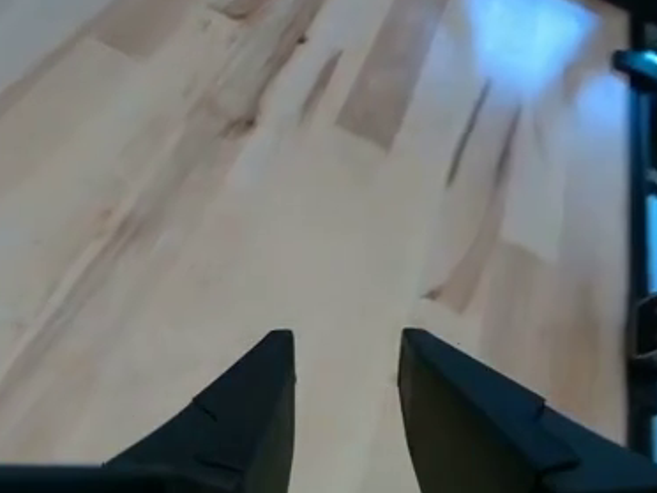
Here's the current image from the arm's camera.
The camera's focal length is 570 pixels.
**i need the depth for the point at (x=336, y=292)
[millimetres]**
The depth is 328 mm.

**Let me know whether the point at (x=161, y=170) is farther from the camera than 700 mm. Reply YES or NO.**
NO

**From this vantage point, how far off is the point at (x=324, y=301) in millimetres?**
Close to 322 mm.

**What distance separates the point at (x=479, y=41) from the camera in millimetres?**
Roughly 519 mm from the viewpoint.

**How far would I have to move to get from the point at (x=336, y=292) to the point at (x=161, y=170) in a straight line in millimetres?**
Straight line: 126 mm.

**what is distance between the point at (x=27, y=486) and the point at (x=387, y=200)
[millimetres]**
Straight line: 354 mm.

